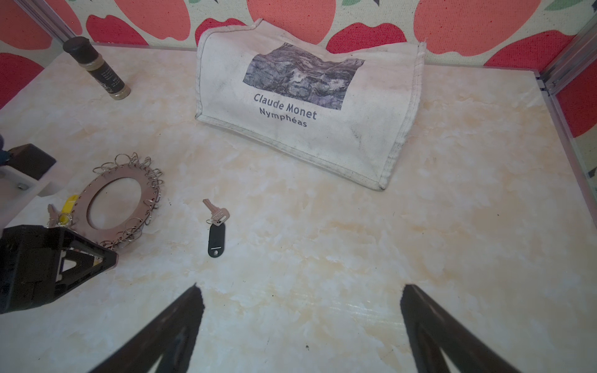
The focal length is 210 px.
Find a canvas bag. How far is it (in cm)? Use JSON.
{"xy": [328, 106], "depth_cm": 29.5}
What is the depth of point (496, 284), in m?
0.250
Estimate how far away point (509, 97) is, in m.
0.374
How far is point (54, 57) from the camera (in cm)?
60.1
